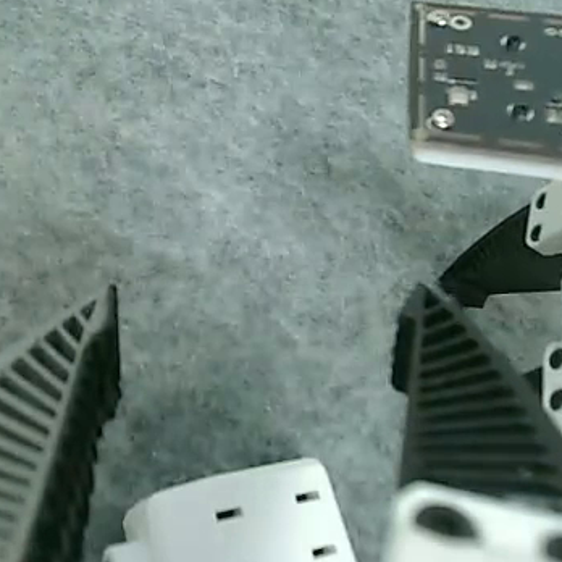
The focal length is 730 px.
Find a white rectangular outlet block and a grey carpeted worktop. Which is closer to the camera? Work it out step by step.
White rectangular outlet block: at (230, 528), depth ≈ 16.1 cm
Grey carpeted worktop: at (215, 117), depth ≈ 25.8 cm
Depths: 16.1 < 25.8
Closer to the camera: white rectangular outlet block
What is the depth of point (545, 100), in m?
0.162
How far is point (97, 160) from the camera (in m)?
0.226
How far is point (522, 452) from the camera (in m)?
0.082
